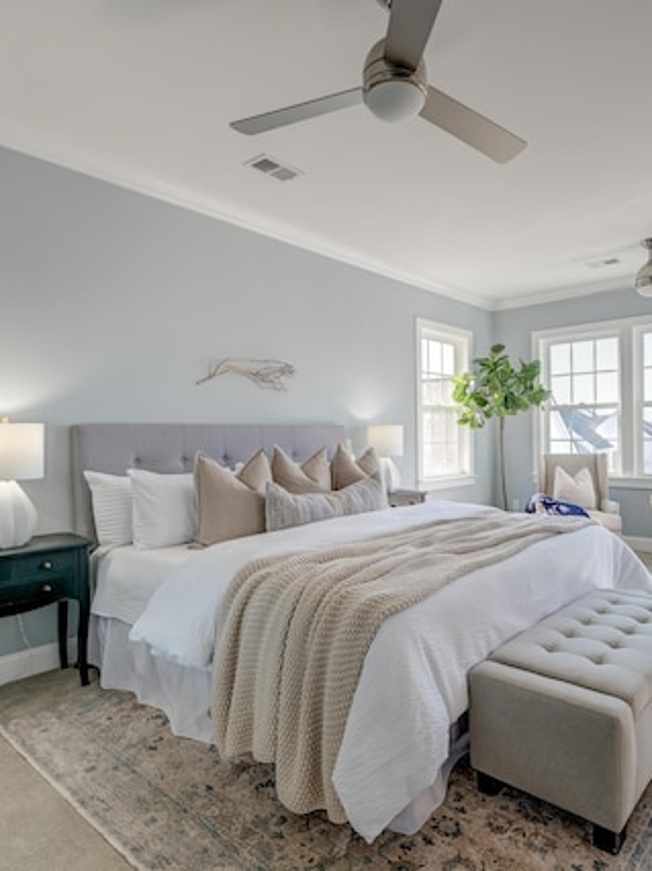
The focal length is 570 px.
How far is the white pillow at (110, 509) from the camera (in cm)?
309.4
